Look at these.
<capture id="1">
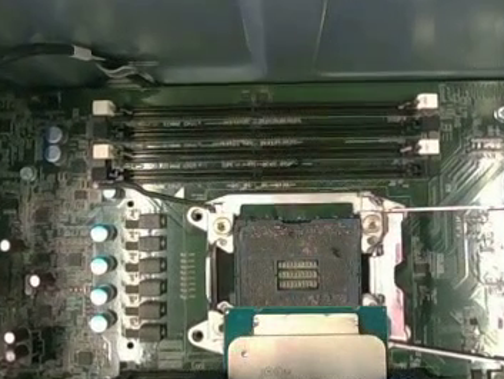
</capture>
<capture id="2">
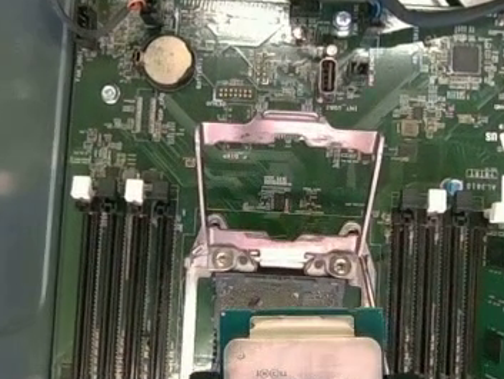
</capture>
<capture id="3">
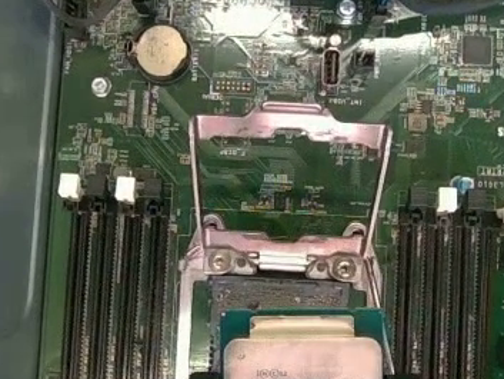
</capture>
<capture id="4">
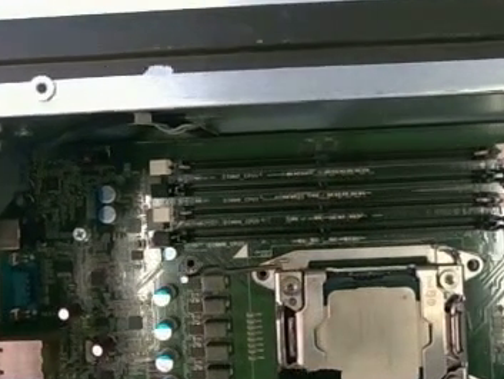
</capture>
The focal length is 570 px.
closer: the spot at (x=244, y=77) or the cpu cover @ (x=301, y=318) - The spot at (x=244, y=77).
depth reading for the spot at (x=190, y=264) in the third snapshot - 21.6 centimetres.
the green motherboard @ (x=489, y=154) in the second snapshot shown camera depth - 22.7 centimetres.
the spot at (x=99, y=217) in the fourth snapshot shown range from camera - 25.3 centimetres.
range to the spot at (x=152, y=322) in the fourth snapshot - 25.9 centimetres.
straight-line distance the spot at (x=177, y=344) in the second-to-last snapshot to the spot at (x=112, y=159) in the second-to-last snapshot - 7.5 centimetres.
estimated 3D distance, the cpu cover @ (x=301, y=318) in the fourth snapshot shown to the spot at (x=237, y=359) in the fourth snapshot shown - 3.6 centimetres.
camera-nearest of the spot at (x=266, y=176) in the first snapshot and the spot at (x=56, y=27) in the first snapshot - The spot at (x=56, y=27) in the first snapshot.
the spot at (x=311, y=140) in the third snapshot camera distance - 21.8 centimetres.
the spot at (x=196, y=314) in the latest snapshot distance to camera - 25.7 centimetres.
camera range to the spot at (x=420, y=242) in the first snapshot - 26.4 centimetres.
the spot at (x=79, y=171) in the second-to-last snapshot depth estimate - 22.2 centimetres.
